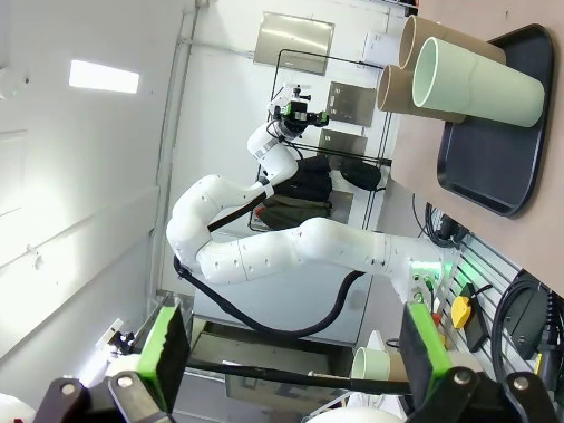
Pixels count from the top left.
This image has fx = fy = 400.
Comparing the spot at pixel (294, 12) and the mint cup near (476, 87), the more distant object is the spot at pixel (294, 12).
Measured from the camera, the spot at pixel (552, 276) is 0.37 m away.
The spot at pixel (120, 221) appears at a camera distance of 3.41 m.
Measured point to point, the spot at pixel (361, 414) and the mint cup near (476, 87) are 0.36 m apart.
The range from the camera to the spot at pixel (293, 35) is 4.28 m.
